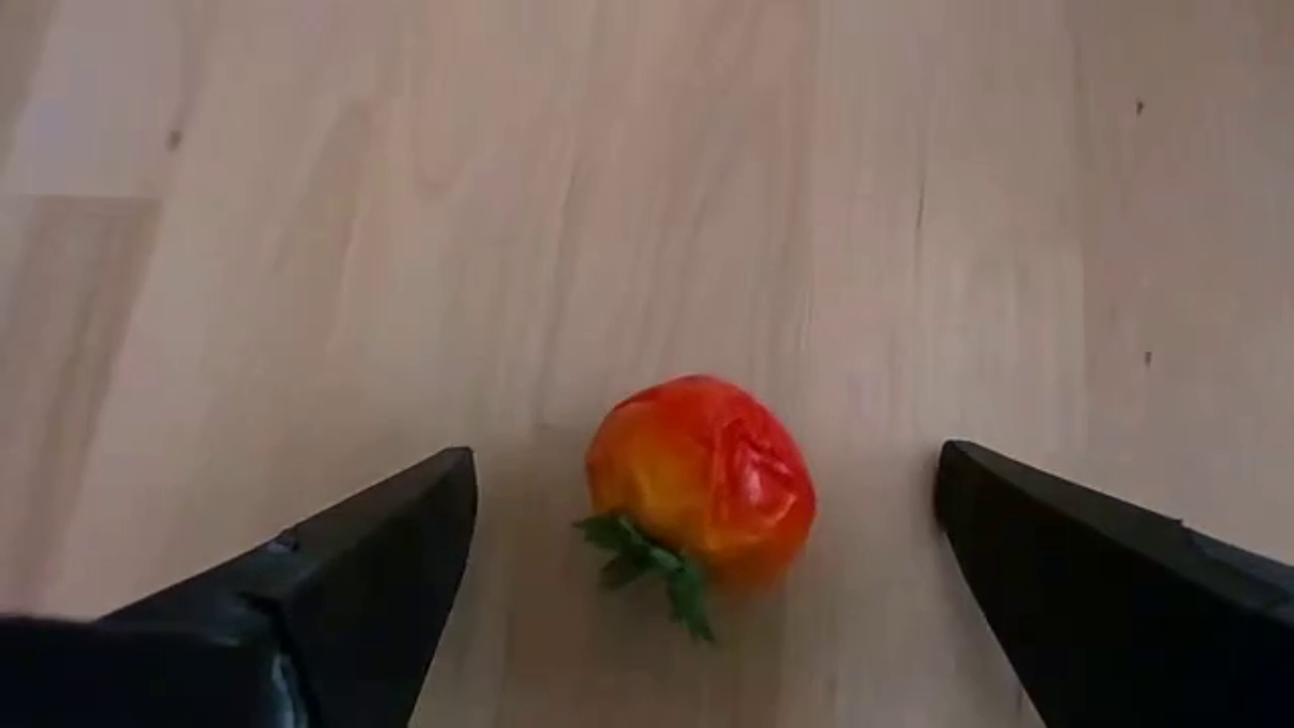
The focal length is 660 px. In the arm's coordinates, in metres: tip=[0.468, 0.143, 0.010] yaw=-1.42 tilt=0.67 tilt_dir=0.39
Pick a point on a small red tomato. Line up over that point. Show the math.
Small red tomato: at (698, 474)
Where the gripper would land: (709, 477)
Error right in the picture ≈ 0.000 m
Error up in the picture ≈ -0.002 m
Picture right, in the arm's axes = (cos(yaw), sin(yaw)) = (cos(-1.42), sin(-1.42)) = (0.150, -0.989)
Picture up, in the arm's axes = (-sin(yaw), cos(yaw)) = (0.989, 0.150)
Move = error right · picture right + error up · picture up = 0.000 · (0.150, -0.989) + (-0.002) · (0.989, 0.150) = (-0.002, 0.000) m
New position = tip + move = (0.468, 0.143) + (-0.002, 0.000) = (0.466, 0.143) m
Distance to move = √((-0.002)² + 0.000²) = 0.002 m
Lined up already (within 0.02 m)? 0.002 < 0.02, so yes
